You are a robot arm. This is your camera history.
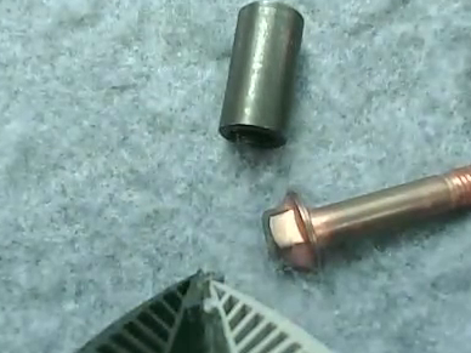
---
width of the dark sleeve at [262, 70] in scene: 0.017m
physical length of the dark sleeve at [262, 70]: 0.036m
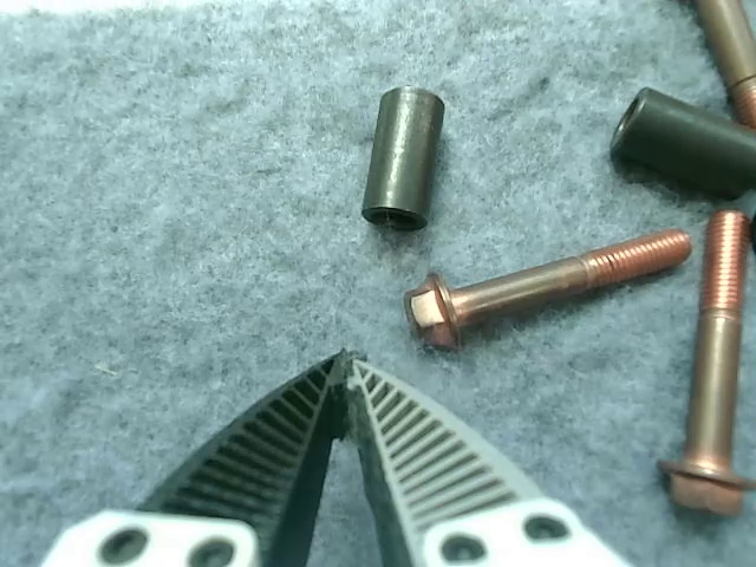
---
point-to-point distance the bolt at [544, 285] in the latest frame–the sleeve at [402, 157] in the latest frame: 0.048m
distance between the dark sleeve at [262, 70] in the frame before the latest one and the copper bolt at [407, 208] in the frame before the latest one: 0.049m
